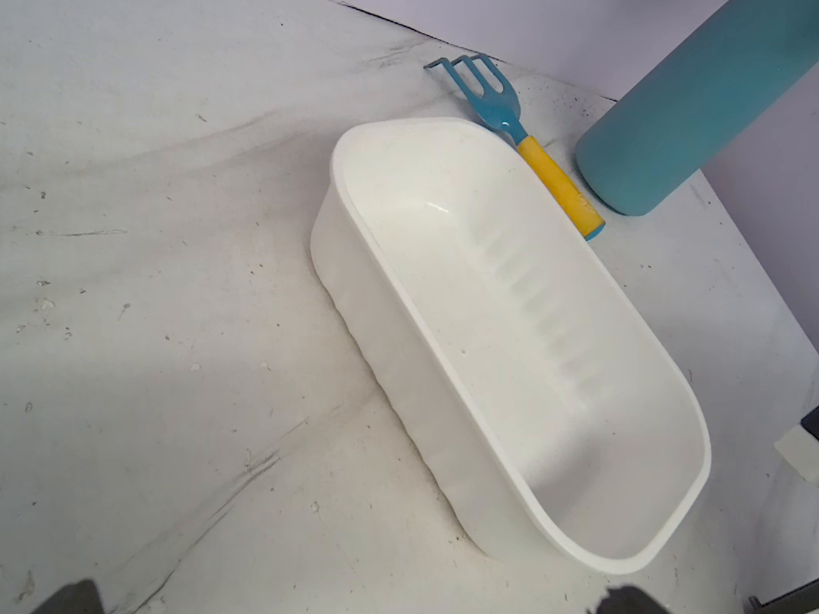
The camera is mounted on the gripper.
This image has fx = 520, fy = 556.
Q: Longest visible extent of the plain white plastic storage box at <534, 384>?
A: 244 mm
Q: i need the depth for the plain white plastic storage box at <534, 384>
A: 342 mm
